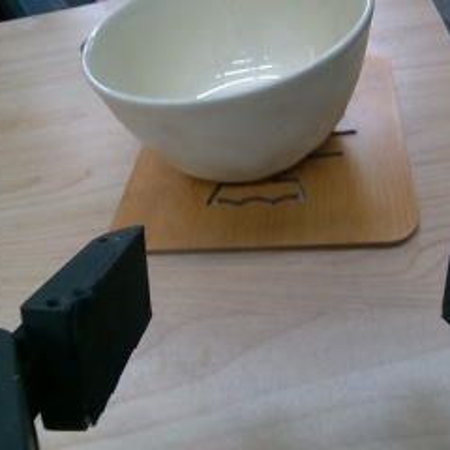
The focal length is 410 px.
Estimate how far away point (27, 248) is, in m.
0.204
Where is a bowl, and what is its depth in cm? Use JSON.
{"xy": [229, 79], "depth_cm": 23.1}
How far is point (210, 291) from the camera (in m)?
0.168
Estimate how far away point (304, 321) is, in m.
0.152
